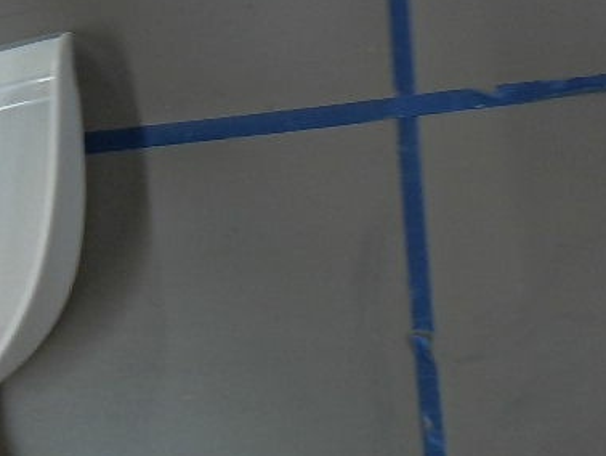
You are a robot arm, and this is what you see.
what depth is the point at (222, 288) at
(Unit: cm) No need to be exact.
37 centimeters
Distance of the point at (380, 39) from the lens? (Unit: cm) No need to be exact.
37 centimeters
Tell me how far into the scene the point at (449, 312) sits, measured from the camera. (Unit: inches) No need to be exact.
14 inches
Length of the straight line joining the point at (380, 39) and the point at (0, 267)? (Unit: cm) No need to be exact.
22 centimeters
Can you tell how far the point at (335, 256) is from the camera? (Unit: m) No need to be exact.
0.37 meters
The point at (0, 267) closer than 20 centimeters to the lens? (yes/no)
no
